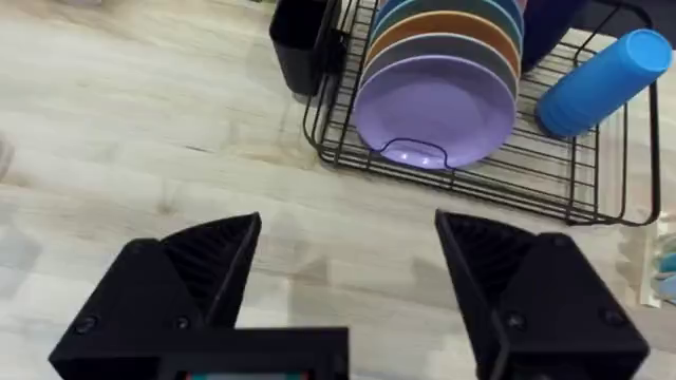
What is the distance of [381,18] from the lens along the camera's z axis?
447 millimetres

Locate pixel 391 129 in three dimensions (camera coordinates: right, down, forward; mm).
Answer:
(59, -67, 467)

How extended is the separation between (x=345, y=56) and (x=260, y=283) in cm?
31.7

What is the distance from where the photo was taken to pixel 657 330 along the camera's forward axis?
0.472m

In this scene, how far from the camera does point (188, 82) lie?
51.9cm

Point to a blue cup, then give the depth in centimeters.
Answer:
(602, 84), 43.3 centimeters

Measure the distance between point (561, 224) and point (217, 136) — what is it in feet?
1.516

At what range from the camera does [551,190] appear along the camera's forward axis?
517 mm

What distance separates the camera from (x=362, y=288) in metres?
0.459

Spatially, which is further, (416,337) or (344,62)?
(344,62)

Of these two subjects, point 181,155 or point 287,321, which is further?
point 181,155

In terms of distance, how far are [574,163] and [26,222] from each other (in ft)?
2.276

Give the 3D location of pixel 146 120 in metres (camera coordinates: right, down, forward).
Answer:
(-0.254, -0.082, 0.499)

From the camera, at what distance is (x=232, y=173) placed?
1.598ft

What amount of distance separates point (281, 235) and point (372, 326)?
0.495ft

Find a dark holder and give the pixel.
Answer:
(301,43)

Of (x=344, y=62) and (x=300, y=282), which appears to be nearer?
(x=300, y=282)

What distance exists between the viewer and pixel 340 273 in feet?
1.514

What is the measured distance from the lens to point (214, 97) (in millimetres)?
516
